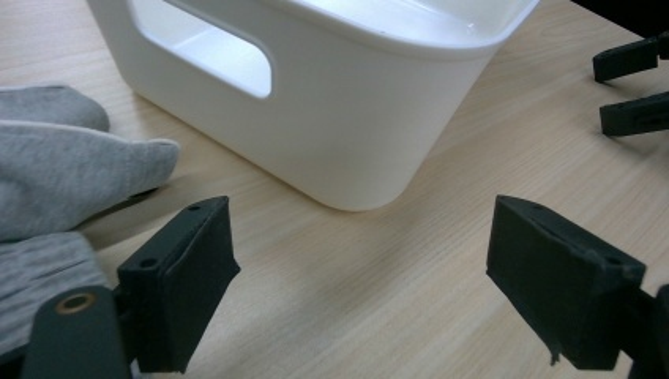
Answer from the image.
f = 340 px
**Question:** Which is farther away in this picture, the cloth at [63, 166] or the point at [461, 294]?
**Answer:** point at [461, 294]

**Question:** Estimate the distance between the camera and the bin at [332, 101]. (Unit: m) Just the number.
**Answer:** 0.115

**Question:** What's the z-distance of the point at [387, 234] from the camera in m? Just the number.
**Answer:** 0.168

**Question:** Can you tell how far the point at [310, 41] is from the camera in m? Just the number.
**Answer:** 0.101

